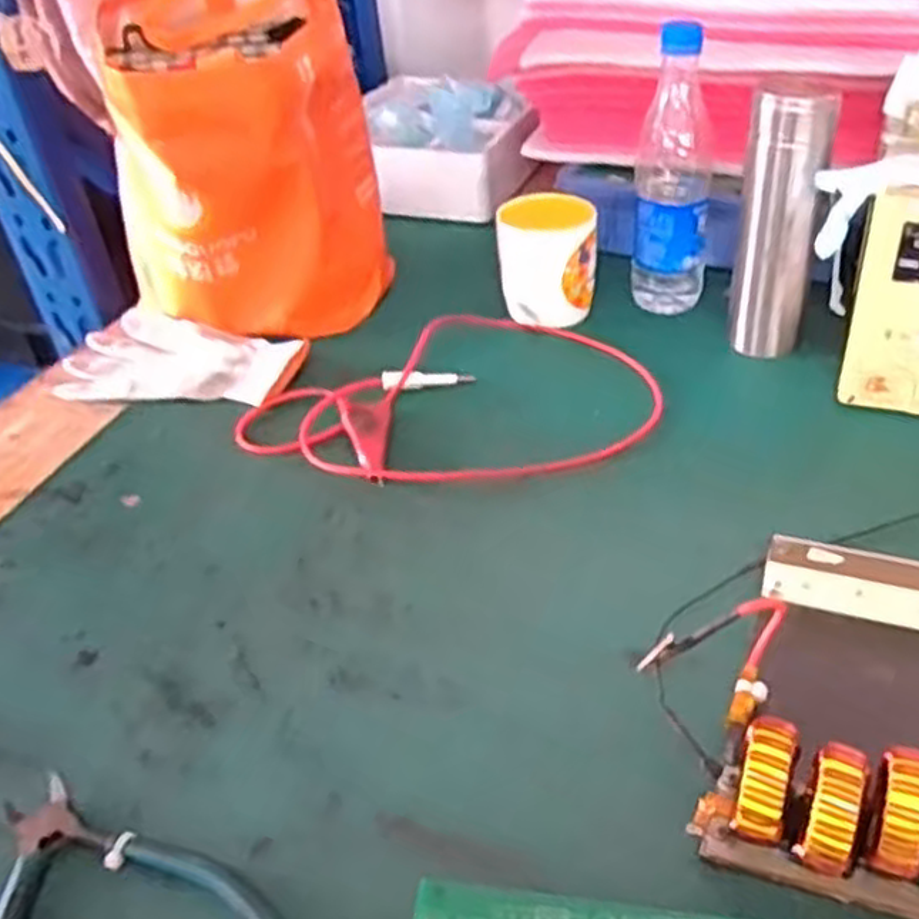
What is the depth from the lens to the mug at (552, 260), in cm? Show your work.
Edge pixels: (545, 192), (545, 328)
Physical span parallel to the image plane ≈ 11.5 cm
Apparent span = 328 - 192 = 136 px
Focal length ≈ 910 px
Distance = focal length · physical span / apparent span = 910 · 11.5 / 136 = 76.9 cm
